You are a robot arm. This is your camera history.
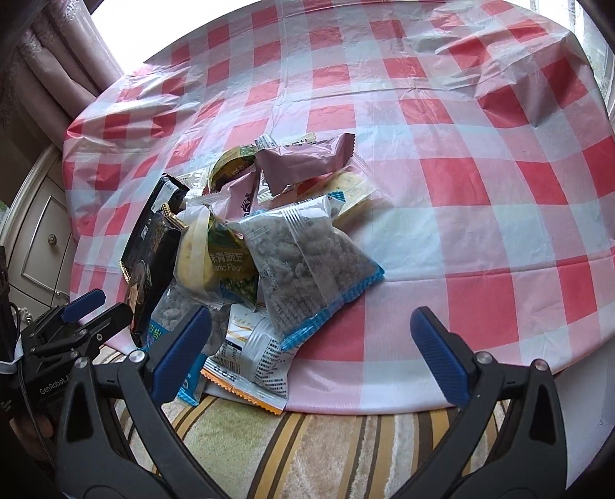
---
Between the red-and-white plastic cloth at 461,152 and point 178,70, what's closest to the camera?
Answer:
The red-and-white plastic cloth at 461,152.
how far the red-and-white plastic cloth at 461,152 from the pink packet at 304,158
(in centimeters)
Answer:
15.3 cm.
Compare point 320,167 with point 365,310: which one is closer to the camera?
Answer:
Point 365,310.
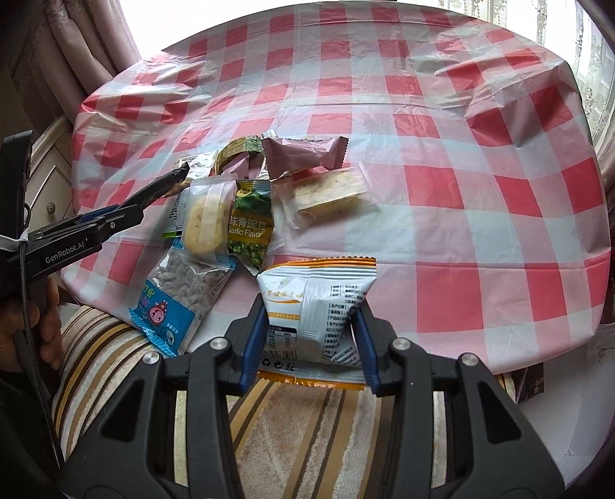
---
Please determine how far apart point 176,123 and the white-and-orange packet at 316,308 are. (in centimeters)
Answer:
48.2 cm.
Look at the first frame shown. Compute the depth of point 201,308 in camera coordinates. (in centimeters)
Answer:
10.2 cm.
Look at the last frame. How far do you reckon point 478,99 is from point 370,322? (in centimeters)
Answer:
35.1 cm.
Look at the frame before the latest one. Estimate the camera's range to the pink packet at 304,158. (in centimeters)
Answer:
17.0 cm.
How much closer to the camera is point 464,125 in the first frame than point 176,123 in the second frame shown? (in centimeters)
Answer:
18.8 cm.
